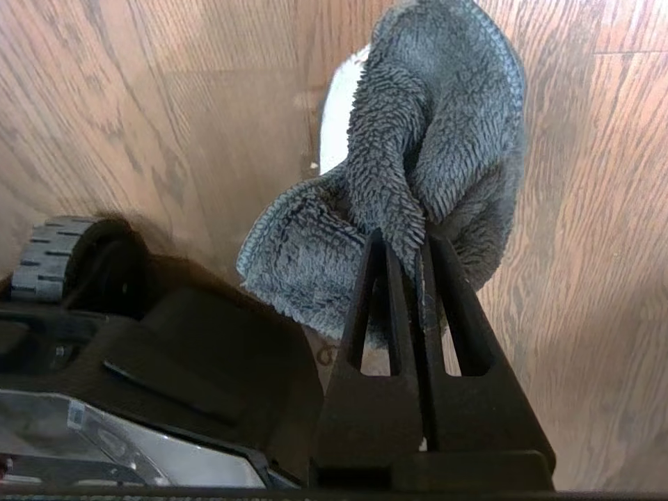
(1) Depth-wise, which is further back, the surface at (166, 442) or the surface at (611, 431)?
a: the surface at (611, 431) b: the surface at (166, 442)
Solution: a
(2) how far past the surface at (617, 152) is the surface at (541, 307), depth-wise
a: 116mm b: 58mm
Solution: a
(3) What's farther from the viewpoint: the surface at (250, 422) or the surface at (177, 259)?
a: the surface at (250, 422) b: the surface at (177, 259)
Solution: b
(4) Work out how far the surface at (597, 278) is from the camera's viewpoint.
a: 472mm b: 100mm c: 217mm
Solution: a
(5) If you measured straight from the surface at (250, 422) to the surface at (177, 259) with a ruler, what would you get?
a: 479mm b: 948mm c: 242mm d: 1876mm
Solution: c
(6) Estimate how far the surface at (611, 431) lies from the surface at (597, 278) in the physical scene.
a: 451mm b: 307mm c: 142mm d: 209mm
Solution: b
